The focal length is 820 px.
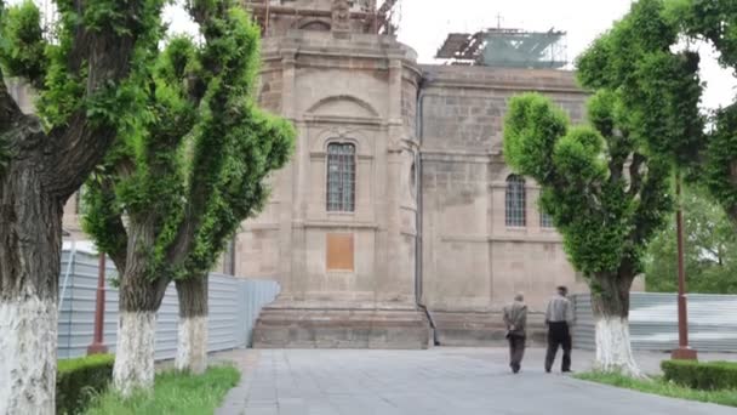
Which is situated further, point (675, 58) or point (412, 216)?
point (412, 216)

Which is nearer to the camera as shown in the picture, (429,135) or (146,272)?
(146,272)

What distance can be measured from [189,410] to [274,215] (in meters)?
16.9

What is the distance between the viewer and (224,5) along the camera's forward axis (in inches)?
467

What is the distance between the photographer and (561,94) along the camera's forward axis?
3034 centimetres

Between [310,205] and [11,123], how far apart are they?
19.4 metres

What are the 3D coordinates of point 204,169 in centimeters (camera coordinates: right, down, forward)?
(-239, -56, 1198)

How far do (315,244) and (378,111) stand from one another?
4.83 meters

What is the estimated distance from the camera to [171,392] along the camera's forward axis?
435 inches

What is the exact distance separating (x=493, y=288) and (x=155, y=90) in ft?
65.0

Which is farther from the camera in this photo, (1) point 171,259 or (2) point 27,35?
(1) point 171,259

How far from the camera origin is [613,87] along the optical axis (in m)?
14.5

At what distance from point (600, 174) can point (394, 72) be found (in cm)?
1214

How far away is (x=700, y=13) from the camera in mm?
12266

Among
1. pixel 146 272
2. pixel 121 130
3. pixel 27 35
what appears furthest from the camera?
pixel 146 272

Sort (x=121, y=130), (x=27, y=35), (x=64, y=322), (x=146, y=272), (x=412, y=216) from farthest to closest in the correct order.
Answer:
(x=412, y=216) > (x=64, y=322) > (x=146, y=272) > (x=27, y=35) > (x=121, y=130)

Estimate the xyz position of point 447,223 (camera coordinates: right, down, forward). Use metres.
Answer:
(2.81, 0.58, 29.14)

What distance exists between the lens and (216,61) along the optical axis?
11711 mm

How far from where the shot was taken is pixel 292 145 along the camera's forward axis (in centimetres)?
1784

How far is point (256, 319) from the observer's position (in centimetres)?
2520

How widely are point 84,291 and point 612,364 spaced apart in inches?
386

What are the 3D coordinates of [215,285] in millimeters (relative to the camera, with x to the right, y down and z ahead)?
(-4275, 2180, 22922)

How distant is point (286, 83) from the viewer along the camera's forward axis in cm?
2627
